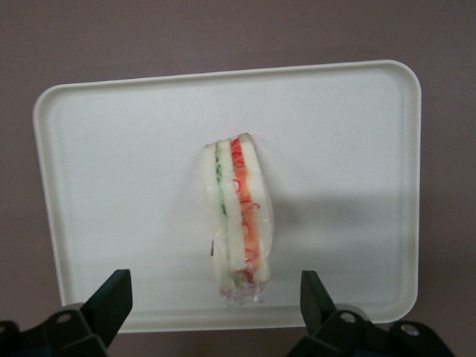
**In 3D, how far are the fingertips from the tray at (111,149) in cm? Answer in JSON.**
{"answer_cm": 20.0}

